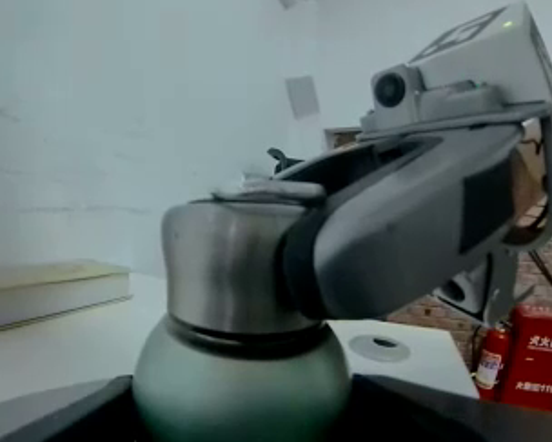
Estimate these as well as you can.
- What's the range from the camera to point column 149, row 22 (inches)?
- 22.6 inches
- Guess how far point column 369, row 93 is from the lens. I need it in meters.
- 1.469 meters
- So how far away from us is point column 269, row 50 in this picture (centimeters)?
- 125.6 centimeters
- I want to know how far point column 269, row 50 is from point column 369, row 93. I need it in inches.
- 23.7 inches
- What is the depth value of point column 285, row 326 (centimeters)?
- 8.1 centimeters
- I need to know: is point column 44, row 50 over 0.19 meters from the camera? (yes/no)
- yes
